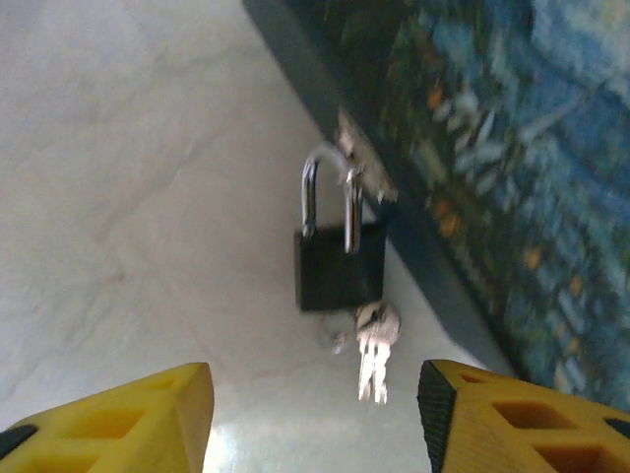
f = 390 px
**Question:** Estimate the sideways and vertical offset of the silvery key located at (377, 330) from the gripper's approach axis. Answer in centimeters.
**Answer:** 2.4 centimeters right, then 2.7 centimeters down

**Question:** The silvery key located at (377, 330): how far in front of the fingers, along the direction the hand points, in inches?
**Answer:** 2.0 inches

